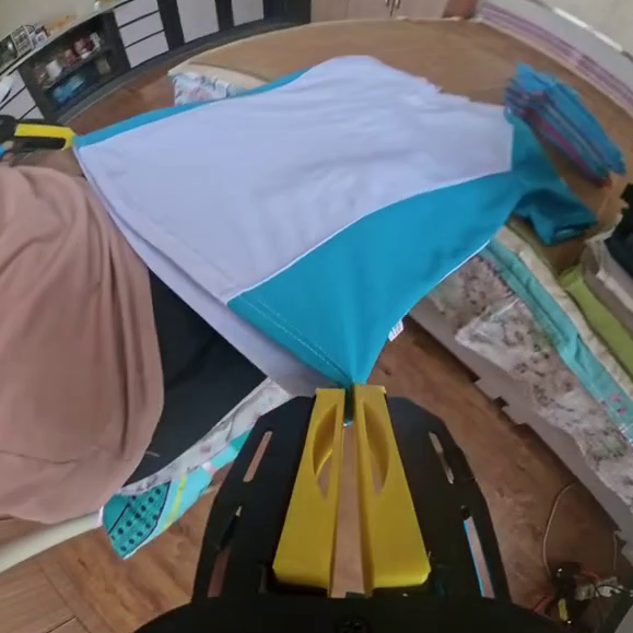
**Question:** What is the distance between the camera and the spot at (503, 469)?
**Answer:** ~877 millimetres

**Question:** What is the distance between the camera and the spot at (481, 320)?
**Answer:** ~655 millimetres

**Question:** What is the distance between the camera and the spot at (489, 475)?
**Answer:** ~872 millimetres

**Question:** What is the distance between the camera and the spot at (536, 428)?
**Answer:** ~820 millimetres

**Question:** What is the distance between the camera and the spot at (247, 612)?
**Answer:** ~37 millimetres

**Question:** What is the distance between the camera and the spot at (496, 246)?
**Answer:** ~518 millimetres

